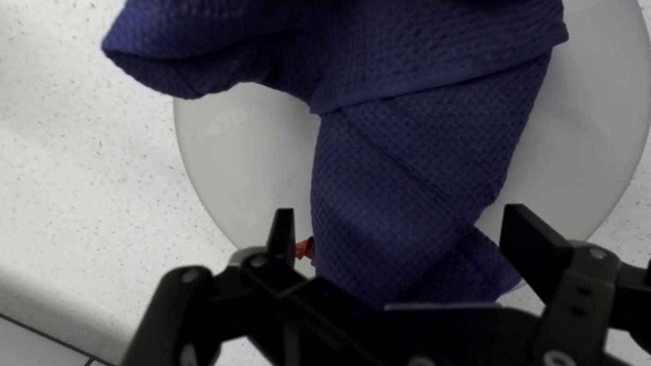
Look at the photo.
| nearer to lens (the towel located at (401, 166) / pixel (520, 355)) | Pixel (520, 355). |
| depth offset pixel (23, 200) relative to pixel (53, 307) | -0.064 metres. |
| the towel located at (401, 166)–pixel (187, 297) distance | 0.100 metres. |
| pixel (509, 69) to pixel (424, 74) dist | 0.033 metres. |
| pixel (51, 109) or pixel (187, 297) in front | Pixel (187, 297). |
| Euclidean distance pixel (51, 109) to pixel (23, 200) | 0.103 metres. |
